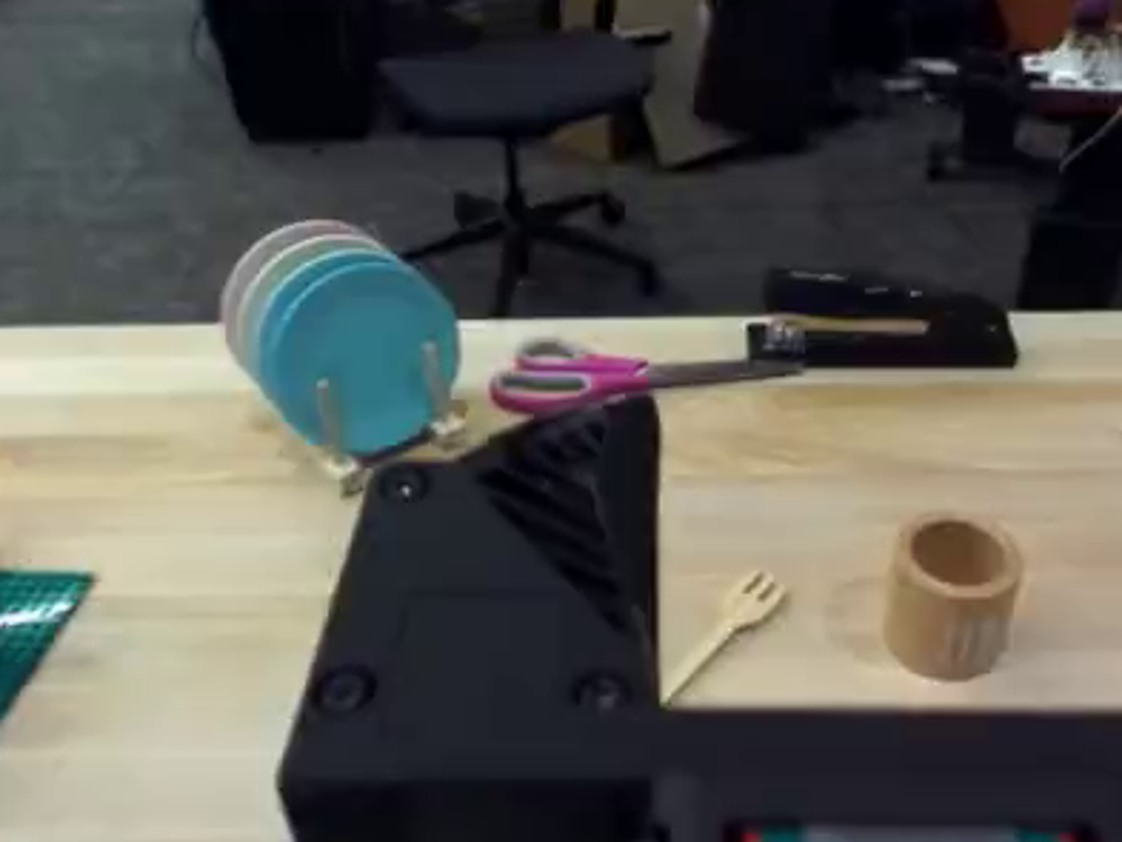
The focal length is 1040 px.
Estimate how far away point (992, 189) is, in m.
2.983
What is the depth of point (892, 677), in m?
0.500
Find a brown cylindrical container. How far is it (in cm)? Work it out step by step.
Pixel: (972, 589)
Edges: (932, 674), (968, 521)
Size in pixels = √((968 - 932)² + (674 - 521)²) = 157 px
True size ≈ 7.5 cm
Depth = focal length · true size / size in pixels = 1040 · 7.5 / 157 = 49.7 cm
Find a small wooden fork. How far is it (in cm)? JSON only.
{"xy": [757, 597], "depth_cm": 54.0}
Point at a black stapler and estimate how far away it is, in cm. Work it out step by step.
Pixel: (852, 318)
Edges: (772, 316), (1009, 331)
Size in pixels = √((1009 - 772)² + (331 - 316)²) = 237 px
True size ≈ 16.1 cm
Depth = focal length · true size / size in pixels = 1040 · 16.1 / 237 = 70.6 cm
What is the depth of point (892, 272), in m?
2.583
